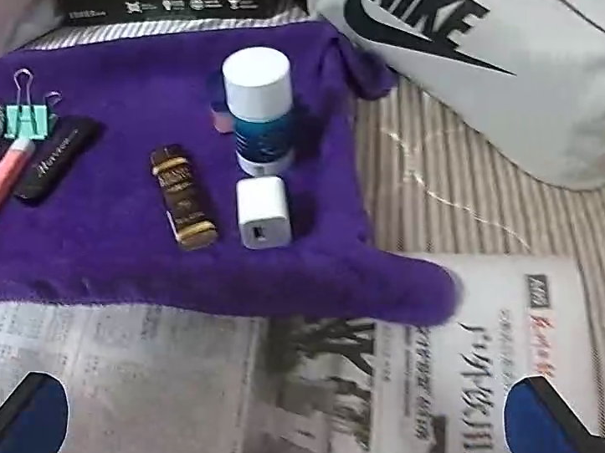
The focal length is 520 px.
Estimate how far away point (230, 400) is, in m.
0.24
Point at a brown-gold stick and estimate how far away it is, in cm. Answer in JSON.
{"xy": [185, 198], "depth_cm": 29.9}
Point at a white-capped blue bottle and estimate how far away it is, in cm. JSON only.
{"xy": [260, 119], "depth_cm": 27.7}
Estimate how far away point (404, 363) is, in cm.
24.6
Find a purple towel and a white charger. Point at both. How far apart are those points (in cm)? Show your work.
Purple towel: at (110, 282), depth ≈ 25.4 cm
White charger: at (264, 212), depth ≈ 26.9 cm
Offset across the image ≈ 8.8 cm
Depth offset = 26.9 - 25.4 = 1.5 cm
Straight-line distance = √(offset across the image² + depth offset²) = √(8.8² + 1.5²) = 8.9 cm
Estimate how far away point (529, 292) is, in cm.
25.1
